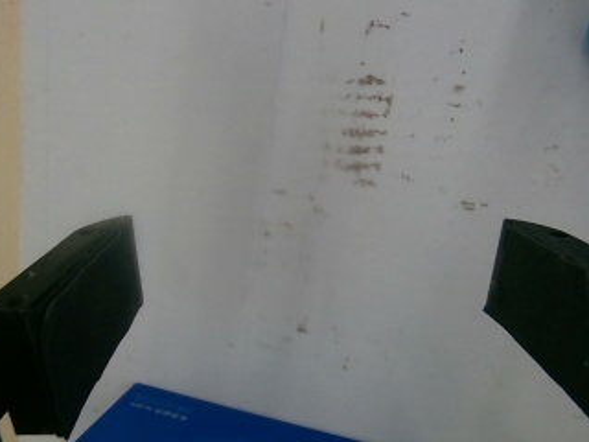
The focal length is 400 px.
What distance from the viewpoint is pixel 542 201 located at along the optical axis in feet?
0.85

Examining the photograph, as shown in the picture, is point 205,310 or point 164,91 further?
point 205,310

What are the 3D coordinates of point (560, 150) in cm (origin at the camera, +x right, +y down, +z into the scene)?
(16.4, -4.4, 25.4)

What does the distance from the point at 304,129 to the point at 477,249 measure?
14.1cm

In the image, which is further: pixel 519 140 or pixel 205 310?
pixel 205 310

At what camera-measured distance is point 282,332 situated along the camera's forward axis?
0.989ft

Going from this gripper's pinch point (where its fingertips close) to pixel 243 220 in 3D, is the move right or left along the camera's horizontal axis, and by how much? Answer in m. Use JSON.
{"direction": "left", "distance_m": 0.041}

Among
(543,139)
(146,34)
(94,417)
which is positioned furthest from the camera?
(94,417)

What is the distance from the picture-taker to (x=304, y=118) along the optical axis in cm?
27.3

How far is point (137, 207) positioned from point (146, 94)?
8.4cm

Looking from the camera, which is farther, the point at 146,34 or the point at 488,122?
the point at 146,34

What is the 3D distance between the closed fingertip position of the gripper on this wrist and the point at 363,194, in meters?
0.17

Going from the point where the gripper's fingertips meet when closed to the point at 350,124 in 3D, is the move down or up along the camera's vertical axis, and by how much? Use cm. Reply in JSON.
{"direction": "up", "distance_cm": 7.2}

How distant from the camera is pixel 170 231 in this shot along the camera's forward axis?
0.988 ft

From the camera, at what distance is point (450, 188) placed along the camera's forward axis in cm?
26.7

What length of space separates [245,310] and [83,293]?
0.24 meters

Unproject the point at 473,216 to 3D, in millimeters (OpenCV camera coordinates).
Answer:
(118, -3, 268)

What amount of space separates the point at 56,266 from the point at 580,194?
291mm

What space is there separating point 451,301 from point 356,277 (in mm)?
67

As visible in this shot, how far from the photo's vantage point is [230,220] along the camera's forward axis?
0.959ft

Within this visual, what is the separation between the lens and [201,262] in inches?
11.88

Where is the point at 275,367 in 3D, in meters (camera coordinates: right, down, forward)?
(-0.015, 0.113, 0.307)

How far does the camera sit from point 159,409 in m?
0.30

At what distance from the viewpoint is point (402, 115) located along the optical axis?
26.3 cm

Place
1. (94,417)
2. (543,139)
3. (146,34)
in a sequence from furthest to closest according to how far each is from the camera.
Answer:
(94,417) → (146,34) → (543,139)

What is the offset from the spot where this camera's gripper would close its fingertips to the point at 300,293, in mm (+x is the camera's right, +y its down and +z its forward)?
(1, 46, 180)

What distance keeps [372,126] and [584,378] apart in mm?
216
